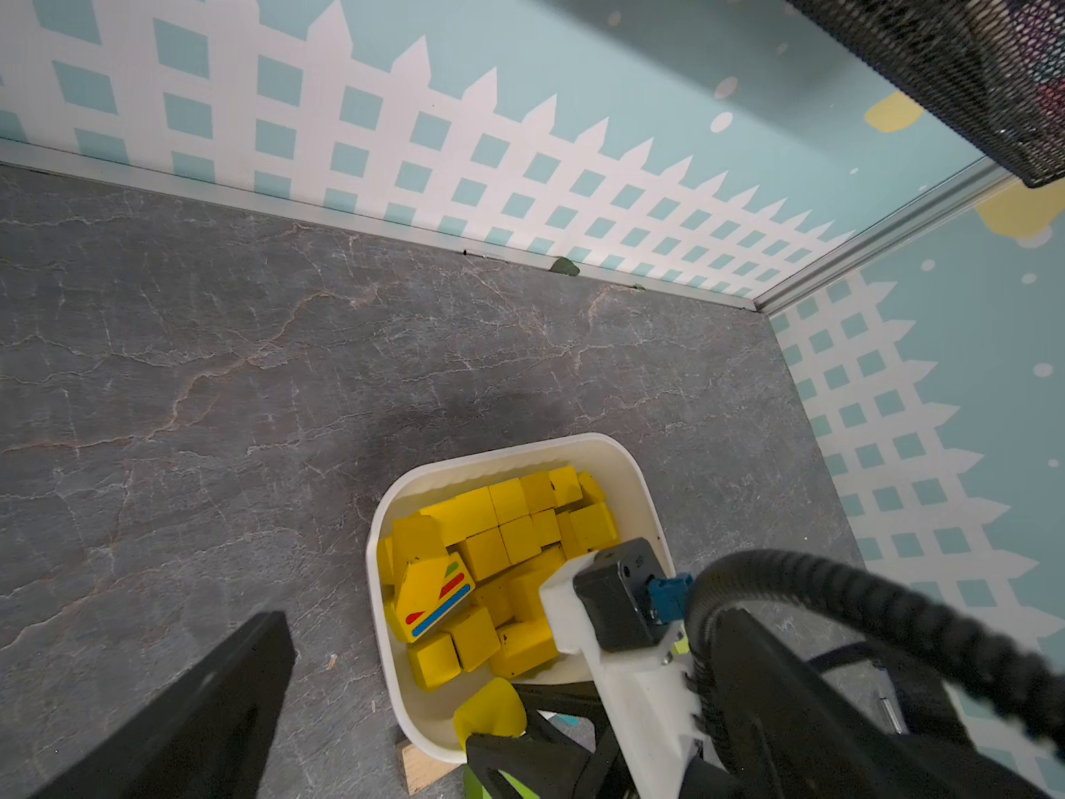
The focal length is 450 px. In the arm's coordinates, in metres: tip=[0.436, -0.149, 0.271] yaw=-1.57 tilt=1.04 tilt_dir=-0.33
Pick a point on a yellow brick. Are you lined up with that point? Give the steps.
Yellow brick: at (482, 550)
Where the gripper would land if lowered vertically: (316, 640)
Error right in the picture ~ 0.105 m
Error up in the picture ~ 0.056 m
Picture right, in the arm's axes = (cos(yaw), sin(yaw)) = (cos(-1.57), sin(-1.57)) = (0.001, -1.000)
Picture up, in the arm's axes = (-sin(yaw), cos(yaw)) = (1.000, 0.001)
Move = error right * picture right + error up * picture up = 0.105 * (0.001, -1.000) + 0.056 * (1.000, 0.001) = (0.056, -0.105) m
Target = tip + move = (0.436, -0.149) + (0.056, -0.105) = (0.492, -0.254) m
Distance to move = sqrt(0.056**2 + (-0.105)**2) = 0.119 m
Lined up (within 0.02 m)? 0.119 >= 0.02, so no
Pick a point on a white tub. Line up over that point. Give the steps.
White tub: at (593, 453)
Where the gripper would land if lowered vertically: (316, 640)
Error right in the picture ~ 0.203 m
Error up in the picture ~ 0.137 m
Picture right, in the arm's axes = (cos(yaw), sin(yaw)) = (cos(-1.57), sin(-1.57)) = (0.001, -1.000)
Picture up, in the arm's axes = (-sin(yaw), cos(yaw)) = (1.000, 0.001)
Move = error right * picture right + error up * picture up = 0.203 * (0.001, -1.000) + 0.137 * (1.000, 0.001) = (0.137, -0.203) m
Target = tip + move = (0.436, -0.149) + (0.137, -0.203) = (0.573, -0.352) m
Distance to move = sqrt(0.137**2 + (-0.203)**2) = 0.245 m
Lined up to begin with (within 0.02 m)? 0.245 >= 0.02, so no
